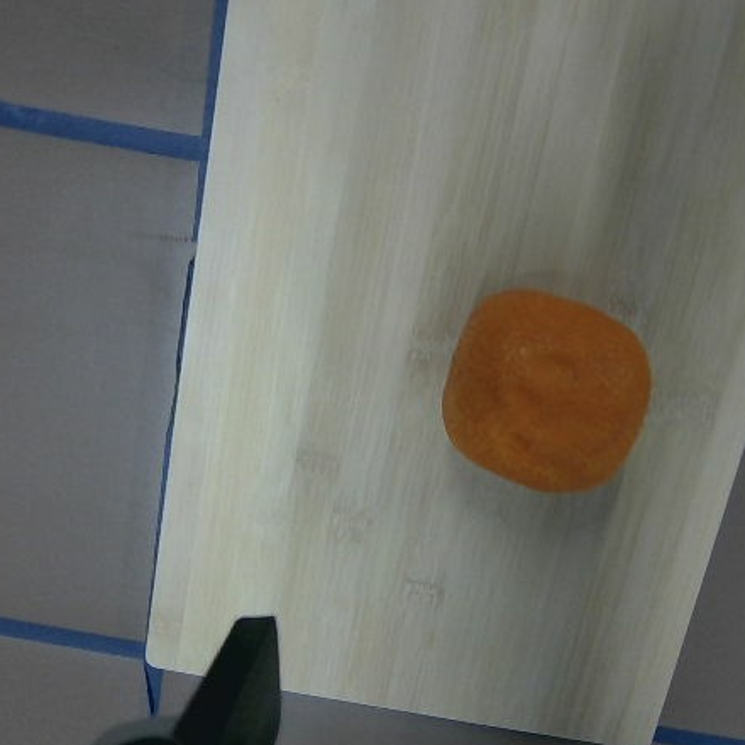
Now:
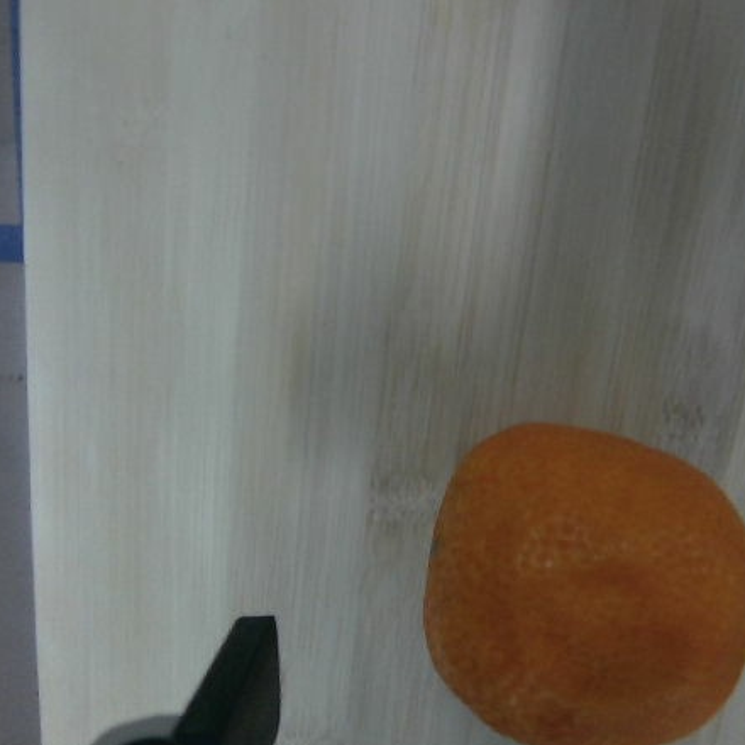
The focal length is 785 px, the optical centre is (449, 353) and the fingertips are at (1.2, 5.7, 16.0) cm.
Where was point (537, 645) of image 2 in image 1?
[512, 395]
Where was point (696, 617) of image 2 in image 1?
[607, 388]
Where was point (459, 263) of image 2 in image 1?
[484, 186]
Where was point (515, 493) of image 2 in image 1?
[507, 312]
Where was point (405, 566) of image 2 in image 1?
[429, 393]
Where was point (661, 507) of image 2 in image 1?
[595, 328]
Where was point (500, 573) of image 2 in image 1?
[493, 352]
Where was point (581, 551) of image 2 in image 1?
[543, 344]
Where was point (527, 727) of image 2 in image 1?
[502, 452]
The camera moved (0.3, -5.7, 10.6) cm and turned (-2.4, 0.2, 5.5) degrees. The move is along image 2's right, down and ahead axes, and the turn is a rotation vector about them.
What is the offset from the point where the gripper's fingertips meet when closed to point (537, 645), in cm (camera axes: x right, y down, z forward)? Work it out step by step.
Match in image 1: (512, 395)
Lens distortion: small
With the camera's turn undone = (512, 395) rotated by (2.4, -0.2, -5.5) degrees = (511, 356)
Shift in y = 356 − 645 = -289 px
Pixels from centre = 356 − 353 = 3 px
Depth = (focal length × move down − pixels from centre × move ahead) ÷ shift = (785 × (-5.7) − 3 × 10.6) ÷ (-289) = (-4474.5 − 31.8) ÷ (-289) = -4506.3 ÷ (-289) = 15.6 cm
Right of the camera = (x − centre x) × depth ÷ focal length = (537 − 449) × 15.6 ÷ 785 = 1.7 cm
Down from the camera = (y − centre y) × depth ÷ focal length = (645 − 353) × 15.6 ÷ 785 = 5.8 cm
Offset = (right, down, depth) − fingertips = (1.7, 5.8, 15.6) − (1.2, 5.7, 16.0) = (0.5, 0.1, -0.4) cm
Between the fingers? yes
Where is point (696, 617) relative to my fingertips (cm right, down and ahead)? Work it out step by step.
Match in image 1: (607, 388)
Lens distortion: small
With the camera's turn undone = (607, 388) rotated by (2.4, -0.2, -5.5) degrees = (605, 340)
Shift in y = 340 − 617 = -277 px
Pixels from centre = 340 − 353 = -13 px
Depth = (focal length × move down − pixels from centre × move ahead) ÷ shift = (785 × (-5.7) − (-13) × 10.6) ÷ (-277) = (-4474.5 − (-137.8)) ÷ (-277) = -4336.7 ÷ (-277) = 15.7 cm
Right of the camera = (x − centre x) × depth ÷ focal length = (696 − 449) × 15.7 ÷ 785 = 4.9 cm
Down from the camera = (y − centre y) × depth ÷ focal length = (617 − 353) × 15.7 ÷ 785 = 5.3 cm
Offset = (right, down, depth) − fingertips = (4.9, 5.3, 15.7) − (1.2, 5.7, 16.0) = (3.7, -0.4, -0.3) cm
Between the fingers? maybe
